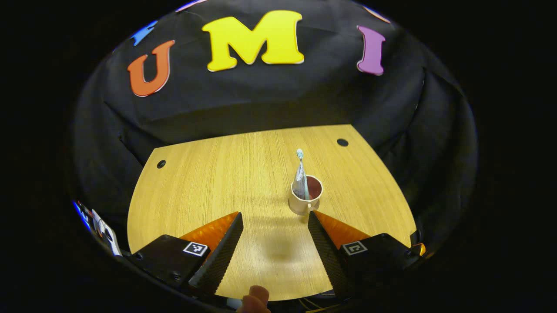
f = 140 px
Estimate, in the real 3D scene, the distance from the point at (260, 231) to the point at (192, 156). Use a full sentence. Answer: The point at (260, 231) and the point at (192, 156) are 34.9 cm apart.
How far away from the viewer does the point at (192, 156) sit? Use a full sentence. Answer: The distance from the camera to the point at (192, 156) is 41.2 cm.
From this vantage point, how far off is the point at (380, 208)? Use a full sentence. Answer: In camera coordinates, the point at (380, 208) has a depth of 26.2 cm.
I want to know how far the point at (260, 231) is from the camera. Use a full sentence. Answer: In camera coordinates, the point at (260, 231) has a depth of 25.3 cm.
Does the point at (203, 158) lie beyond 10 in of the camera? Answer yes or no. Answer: yes
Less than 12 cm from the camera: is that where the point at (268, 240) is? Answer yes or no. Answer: no
